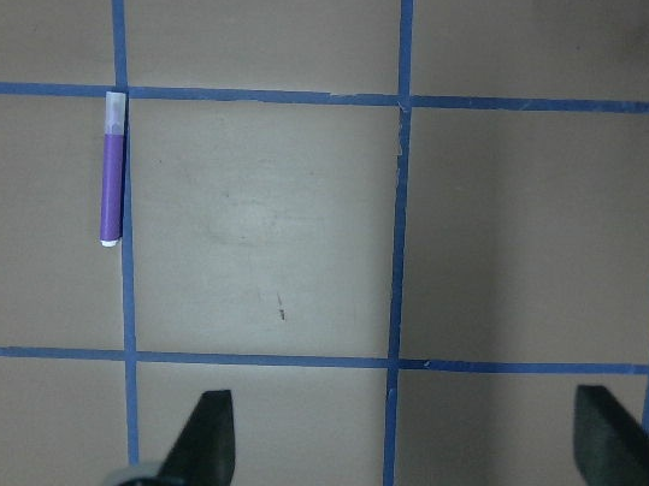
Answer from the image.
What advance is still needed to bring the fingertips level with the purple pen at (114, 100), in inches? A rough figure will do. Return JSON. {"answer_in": 13}
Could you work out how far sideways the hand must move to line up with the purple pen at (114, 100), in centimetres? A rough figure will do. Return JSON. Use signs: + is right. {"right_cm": -22}
